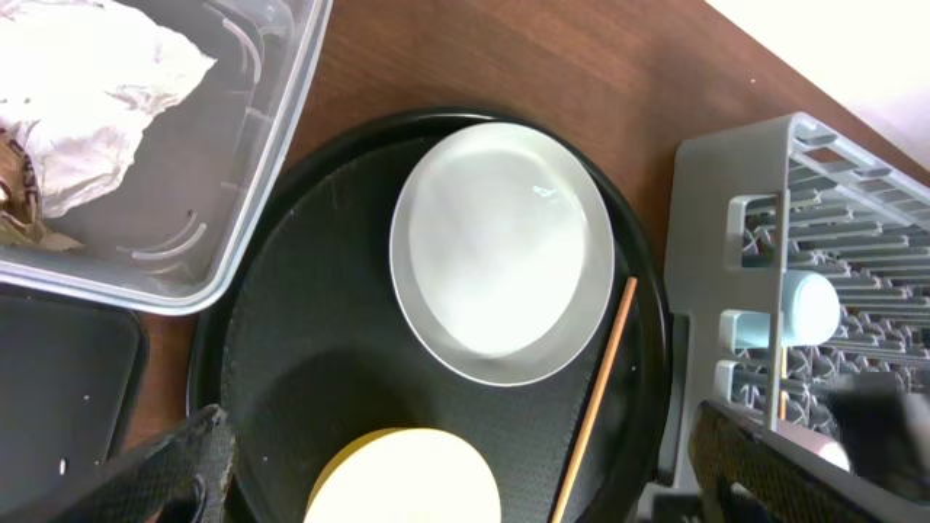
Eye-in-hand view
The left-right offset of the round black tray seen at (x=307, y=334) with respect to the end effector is 3.9 inches to the left.
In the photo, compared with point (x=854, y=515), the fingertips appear higher.
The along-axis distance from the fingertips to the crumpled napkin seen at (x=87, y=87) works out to 6.5 inches.
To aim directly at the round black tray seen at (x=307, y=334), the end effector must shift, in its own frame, down.
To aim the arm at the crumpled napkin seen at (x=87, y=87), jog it 7.1 inches to the left and 1.9 inches up.
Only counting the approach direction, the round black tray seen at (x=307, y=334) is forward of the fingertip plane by 6.7 inches.
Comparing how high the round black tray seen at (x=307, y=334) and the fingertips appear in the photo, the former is higher.
